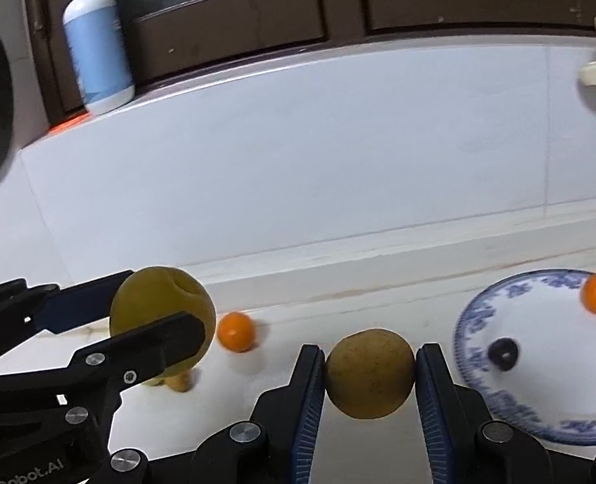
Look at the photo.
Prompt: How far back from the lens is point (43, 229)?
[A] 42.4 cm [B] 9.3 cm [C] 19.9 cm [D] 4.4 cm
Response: A

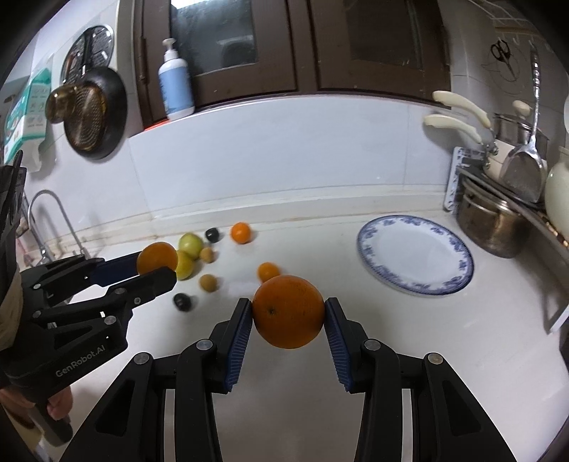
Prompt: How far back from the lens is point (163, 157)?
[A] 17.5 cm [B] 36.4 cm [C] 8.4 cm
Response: B

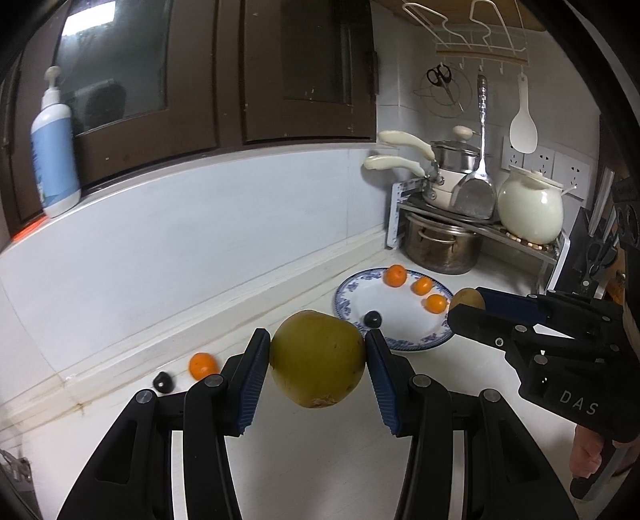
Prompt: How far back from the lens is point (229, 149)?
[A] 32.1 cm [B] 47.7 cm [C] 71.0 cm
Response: A

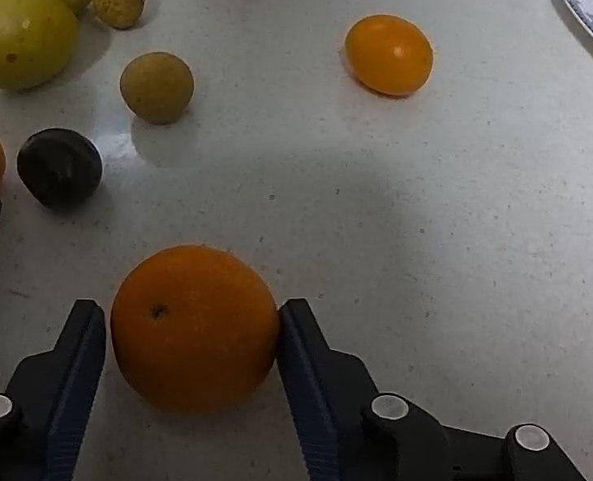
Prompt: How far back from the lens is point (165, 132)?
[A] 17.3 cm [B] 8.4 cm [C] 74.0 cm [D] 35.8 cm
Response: A

